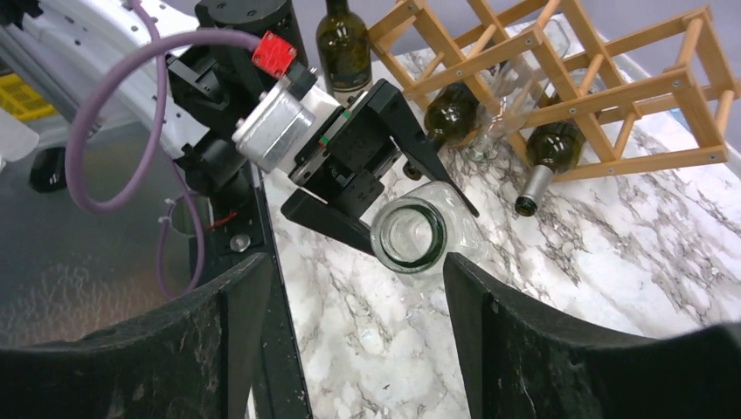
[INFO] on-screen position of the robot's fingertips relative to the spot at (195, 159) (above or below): below
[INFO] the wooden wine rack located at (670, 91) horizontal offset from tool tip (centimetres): 31 right
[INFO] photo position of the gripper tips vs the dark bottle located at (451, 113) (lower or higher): lower
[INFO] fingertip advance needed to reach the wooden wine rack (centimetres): 26
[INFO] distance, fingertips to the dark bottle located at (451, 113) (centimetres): 44
